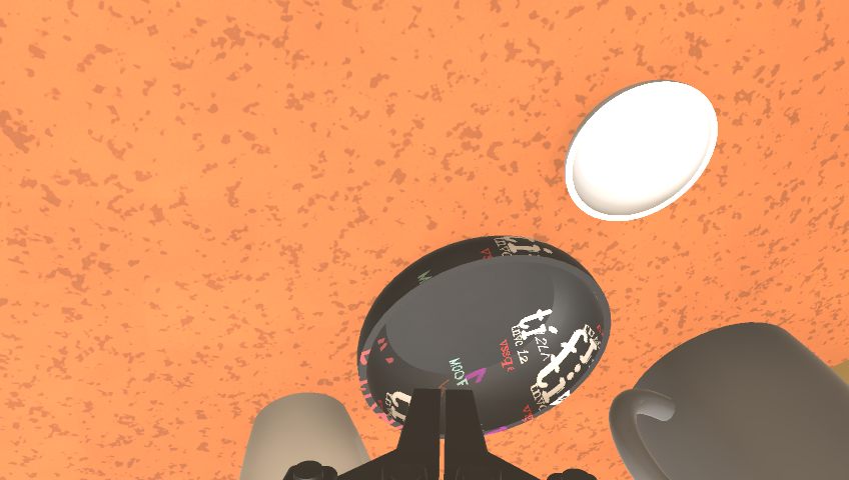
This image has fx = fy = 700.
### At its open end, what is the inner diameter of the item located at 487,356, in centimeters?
Approx. 8.4 centimetres.

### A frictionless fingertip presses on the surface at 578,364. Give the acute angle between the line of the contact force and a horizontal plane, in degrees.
Approx. 5 deg.

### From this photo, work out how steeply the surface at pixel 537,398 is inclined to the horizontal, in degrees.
Approx. 84 deg.

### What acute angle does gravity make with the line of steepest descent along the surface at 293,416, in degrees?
Approx. 13 deg.

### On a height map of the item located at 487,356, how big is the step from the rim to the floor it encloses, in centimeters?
Approx. 2.1 centimetres.

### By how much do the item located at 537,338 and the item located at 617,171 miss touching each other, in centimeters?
Approx. 1.4 centimetres.

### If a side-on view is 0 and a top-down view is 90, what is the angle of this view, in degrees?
Approx. 50 deg.

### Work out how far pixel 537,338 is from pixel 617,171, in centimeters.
Approx. 7.6 centimetres.

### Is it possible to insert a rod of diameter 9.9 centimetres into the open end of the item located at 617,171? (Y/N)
N.

